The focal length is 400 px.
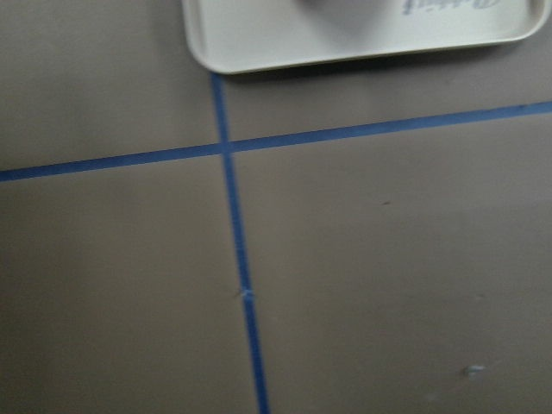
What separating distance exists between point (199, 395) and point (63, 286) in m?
0.163

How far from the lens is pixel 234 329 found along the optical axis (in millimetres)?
369

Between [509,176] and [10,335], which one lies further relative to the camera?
[10,335]

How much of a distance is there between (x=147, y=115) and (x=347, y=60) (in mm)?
186

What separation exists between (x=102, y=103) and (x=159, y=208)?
0.361 feet

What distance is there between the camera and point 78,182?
373 millimetres

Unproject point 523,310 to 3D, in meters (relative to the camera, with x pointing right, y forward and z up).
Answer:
(0.219, 0.354, -0.089)

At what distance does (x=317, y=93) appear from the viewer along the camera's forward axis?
35.8 cm

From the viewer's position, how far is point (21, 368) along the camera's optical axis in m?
0.381

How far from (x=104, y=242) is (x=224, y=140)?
0.483ft

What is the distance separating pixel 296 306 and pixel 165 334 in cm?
12.5

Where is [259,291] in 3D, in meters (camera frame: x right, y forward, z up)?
(-0.016, 0.366, -0.075)

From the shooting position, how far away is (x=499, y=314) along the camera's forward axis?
355 millimetres

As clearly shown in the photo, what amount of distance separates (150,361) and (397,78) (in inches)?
13.46

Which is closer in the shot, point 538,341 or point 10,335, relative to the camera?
point 538,341

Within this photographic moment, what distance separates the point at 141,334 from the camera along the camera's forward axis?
374 millimetres

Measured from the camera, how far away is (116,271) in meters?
0.374

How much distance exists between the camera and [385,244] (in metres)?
0.359

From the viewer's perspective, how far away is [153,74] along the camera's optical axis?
0.366m

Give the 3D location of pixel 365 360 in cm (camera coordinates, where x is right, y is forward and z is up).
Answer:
(8.0, 36.3, -13.7)

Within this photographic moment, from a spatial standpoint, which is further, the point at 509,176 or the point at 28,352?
the point at 28,352
